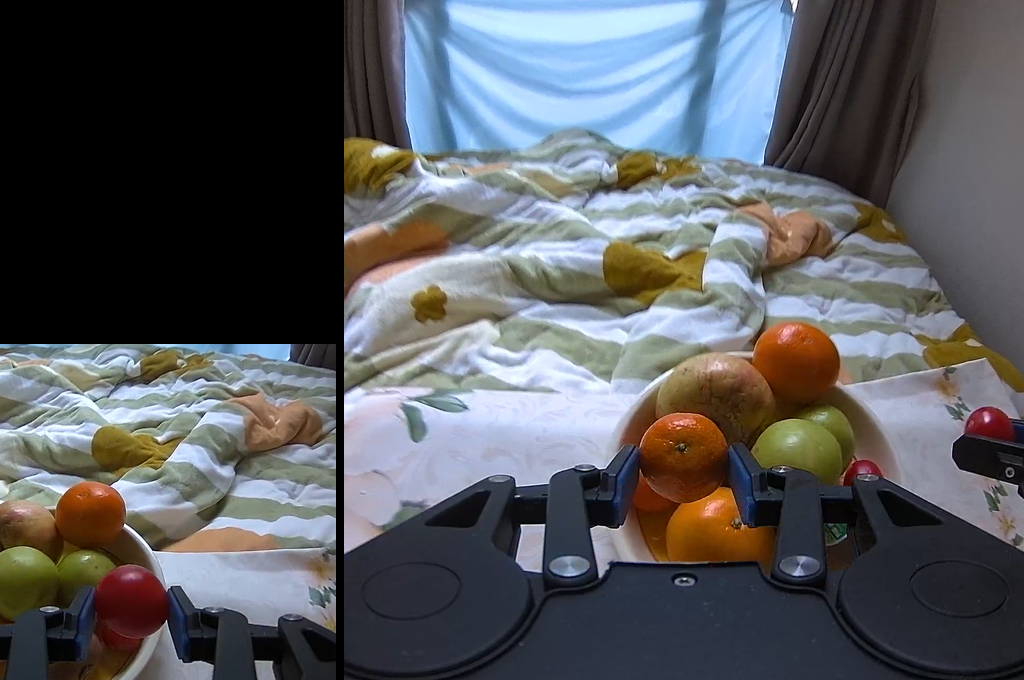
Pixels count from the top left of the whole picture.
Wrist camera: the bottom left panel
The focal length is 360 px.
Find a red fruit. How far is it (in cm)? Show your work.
Location: (131, 600)
Edge pixels: (101, 580), (163, 622)
Apparent size = sqrt((163 - 101)^2 + (622 - 580)^2) = 75 px
Actual size ≈ 2.8 cm
Depth = focal length * actual size / apparent size = 360 * 2.8 / 75 = 13.4 cm
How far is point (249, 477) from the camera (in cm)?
66.5
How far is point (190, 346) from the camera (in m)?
1.30
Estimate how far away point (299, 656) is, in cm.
6.9
